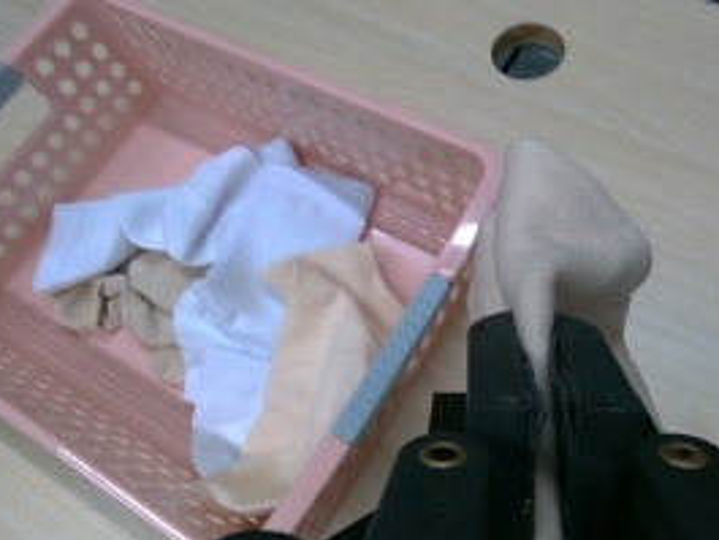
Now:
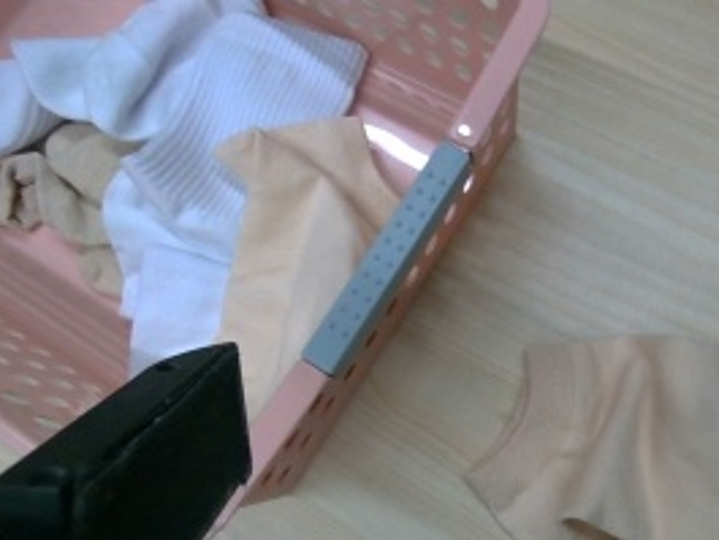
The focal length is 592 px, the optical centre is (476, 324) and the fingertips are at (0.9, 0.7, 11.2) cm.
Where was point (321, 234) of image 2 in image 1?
[341, 335]
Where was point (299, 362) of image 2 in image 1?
[328, 436]
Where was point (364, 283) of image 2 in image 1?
[376, 377]
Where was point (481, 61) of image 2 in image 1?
[462, 203]
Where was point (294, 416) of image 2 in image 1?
[324, 478]
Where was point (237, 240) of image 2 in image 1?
[276, 340]
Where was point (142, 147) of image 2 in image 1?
[207, 272]
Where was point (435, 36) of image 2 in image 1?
[426, 182]
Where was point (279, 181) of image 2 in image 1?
[310, 295]
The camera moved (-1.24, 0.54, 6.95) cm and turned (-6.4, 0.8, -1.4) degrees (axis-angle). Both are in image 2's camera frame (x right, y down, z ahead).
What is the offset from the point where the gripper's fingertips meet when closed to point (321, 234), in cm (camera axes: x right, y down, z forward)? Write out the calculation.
Same point in image 1: (341, 335)
Lens distortion: small
With the camera's turn undone = (341, 335) rotated by (6.4, -0.8, 1.4) degrees = (332, 265)
Disparity in y = 265 − 234 = 31 px
Pixels from centre = 265 − 324 = -59 px
Depth = (focal length × move down − pixels from centre × move ahead) / disparity = (592 × 0.54 − (-59) × 6.95) / 31 = (319.68 − (-410.05)) / 31 = 729.73 / 31 = 23.5 cm
Right of the camera = (x − centre x) × depth / focal length = (321 − 476) × 23.5 / 592 = -6.2 cm
Down from the camera = (y − centre y) × depth / focal length = (234 − 324) × 23.5 / 592 = -3.6 cm
Offset = (right, down, depth) − fingertips = (-6.2, -3.6, 23.5) − (0.9, 0.7, 11.2) = (-7.1, -4.3, 12.3) cm
Is that point where the fingertips would close? no
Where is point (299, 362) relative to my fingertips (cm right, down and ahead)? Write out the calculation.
Same point in image 1: (328, 436)
Lens distortion: small
With the camera's turn undone = (328, 436) rotated by (6.4, -0.8, 1.4) degrees = (320, 365)
Disparity in x = 320 − 299 = 21 px
Pixels from centre = 320 − 476 = -156 px
Depth = (focal length × move right − pixels from centre × move ahead) / disparity = (592 × (-1.24) − (-156) × 6.95) / 21 = (-734.08 − (-1084.2)) / 21 = 350.12 / 21 = 16.7 cm
Right of the camera = (x − centre x) × depth / focal length = (299 − 476) × 16.7 / 592 = -5.0 cm
Down from the camera = (y − centre y) × depth / focal length = (362 − 324) × 16.7 / 592 = 1.1 cm
Offset = (right, down, depth) − fingertips = (-5.0, 1.1, 16.7) − (0.9, 0.7, 11.2) = (-5.9, 0.4, 5.5) cm
Is that point where the fingertips would close? no
